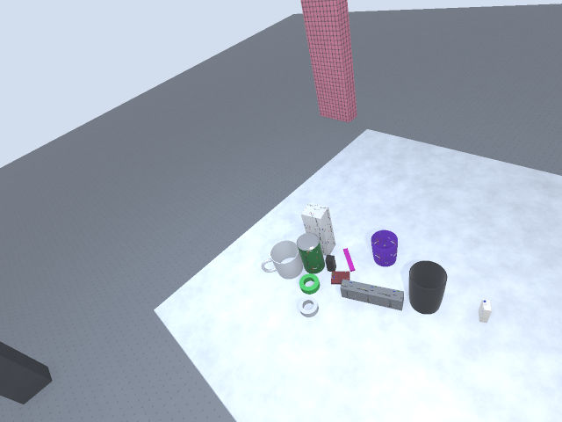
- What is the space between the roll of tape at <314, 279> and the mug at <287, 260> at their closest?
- 2.2 cm
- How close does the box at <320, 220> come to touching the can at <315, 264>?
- 1.5 cm
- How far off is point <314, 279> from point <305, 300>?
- 7.3 cm
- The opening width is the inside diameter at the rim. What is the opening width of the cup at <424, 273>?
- 7.7 cm
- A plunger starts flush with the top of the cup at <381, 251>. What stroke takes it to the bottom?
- 8.2 cm
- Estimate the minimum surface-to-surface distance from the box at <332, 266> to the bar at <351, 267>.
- 3.5 cm
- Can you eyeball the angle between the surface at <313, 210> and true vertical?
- 90 deg
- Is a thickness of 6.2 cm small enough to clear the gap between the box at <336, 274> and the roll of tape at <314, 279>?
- Nope
